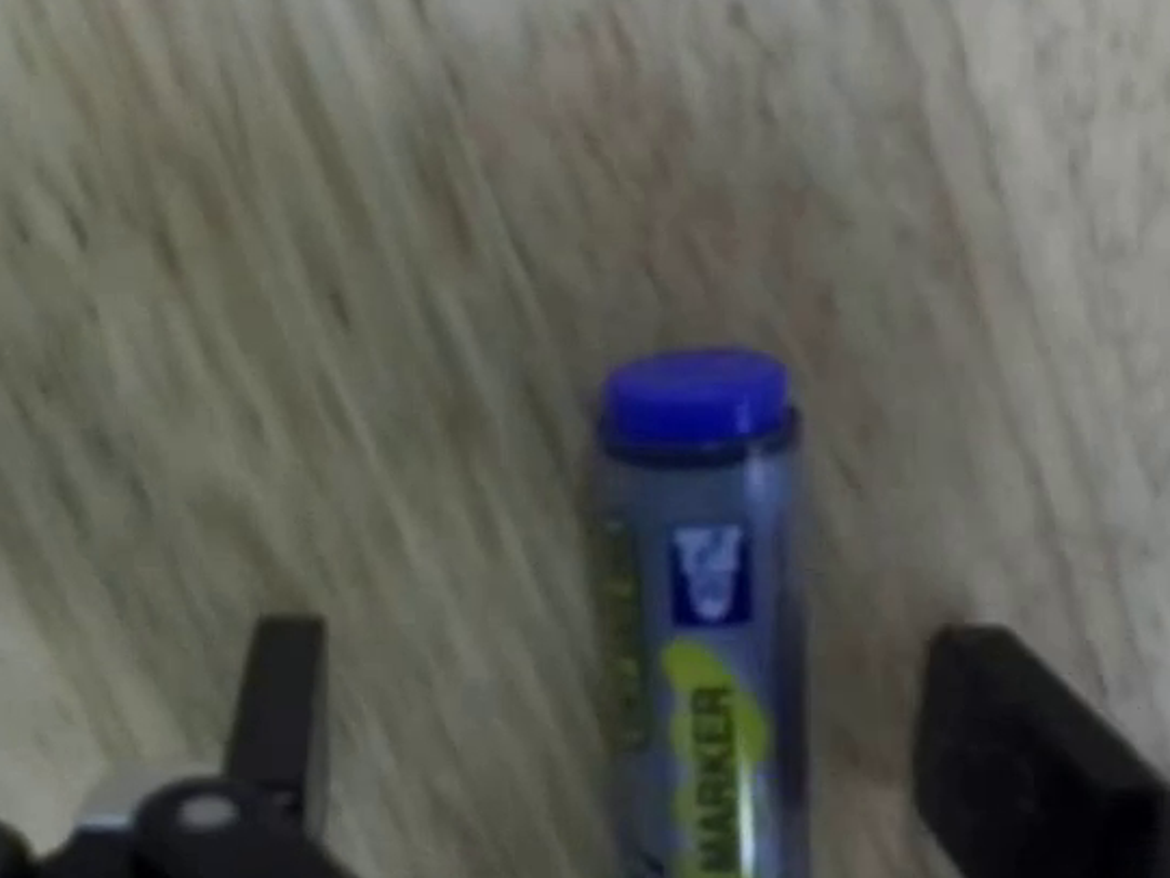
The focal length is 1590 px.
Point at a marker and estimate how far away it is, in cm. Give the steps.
Pixel: (701, 429)
Endpoints: (608, 702), (800, 698)
Size in the image = √((800 - 608)² + (702 - 698)²) = 192 px
Actual size ≈ 1.8 cm
Depth = focal length × actual size / size in the image = 1590 × 1.8 / 192 = 14.9 cm
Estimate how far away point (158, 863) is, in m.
0.116
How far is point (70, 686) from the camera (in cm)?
16.4
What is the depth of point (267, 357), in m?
0.155
